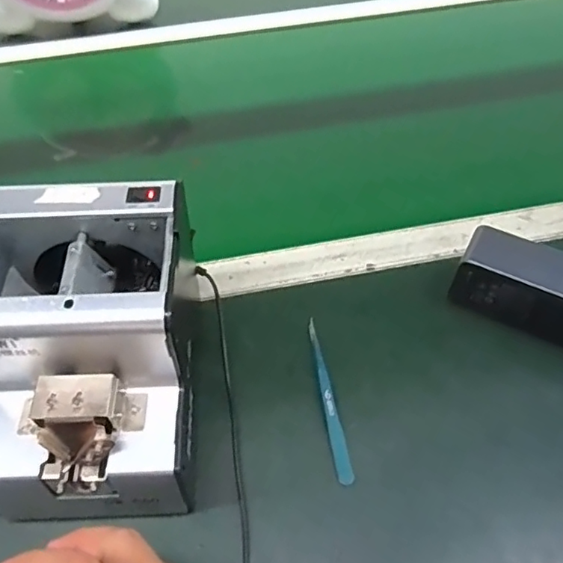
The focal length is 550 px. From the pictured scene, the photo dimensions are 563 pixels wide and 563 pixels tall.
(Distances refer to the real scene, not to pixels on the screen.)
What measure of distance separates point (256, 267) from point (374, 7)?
523 mm

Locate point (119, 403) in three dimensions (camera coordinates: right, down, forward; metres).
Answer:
(-0.097, 0.072, 0.325)

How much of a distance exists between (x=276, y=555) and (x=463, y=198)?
36.9 centimetres

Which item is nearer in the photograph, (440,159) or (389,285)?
(389,285)

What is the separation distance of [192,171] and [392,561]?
38.5cm

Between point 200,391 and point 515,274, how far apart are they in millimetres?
260

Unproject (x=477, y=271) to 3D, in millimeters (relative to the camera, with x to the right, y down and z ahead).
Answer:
(154, -9, 445)

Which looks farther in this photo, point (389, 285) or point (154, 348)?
point (389, 285)

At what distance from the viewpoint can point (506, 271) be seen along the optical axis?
1.444 ft

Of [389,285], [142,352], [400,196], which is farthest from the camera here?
[400,196]

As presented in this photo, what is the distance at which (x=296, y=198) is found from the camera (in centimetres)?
55.8

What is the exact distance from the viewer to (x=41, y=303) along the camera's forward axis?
29.3cm

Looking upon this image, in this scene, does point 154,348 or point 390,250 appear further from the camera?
point 390,250

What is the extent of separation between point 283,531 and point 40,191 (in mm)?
270

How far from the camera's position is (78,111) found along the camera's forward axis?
0.861 meters

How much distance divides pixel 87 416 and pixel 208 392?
13.3cm

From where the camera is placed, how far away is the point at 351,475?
1.270ft

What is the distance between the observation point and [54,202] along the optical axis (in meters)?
0.340

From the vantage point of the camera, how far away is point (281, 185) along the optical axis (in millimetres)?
562

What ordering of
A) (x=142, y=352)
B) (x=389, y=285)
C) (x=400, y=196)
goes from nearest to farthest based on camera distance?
1. (x=142, y=352)
2. (x=389, y=285)
3. (x=400, y=196)

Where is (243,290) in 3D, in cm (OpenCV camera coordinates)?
(-3.4, 0.8, 48.3)

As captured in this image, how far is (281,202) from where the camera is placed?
554mm

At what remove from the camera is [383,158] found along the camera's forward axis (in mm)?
575
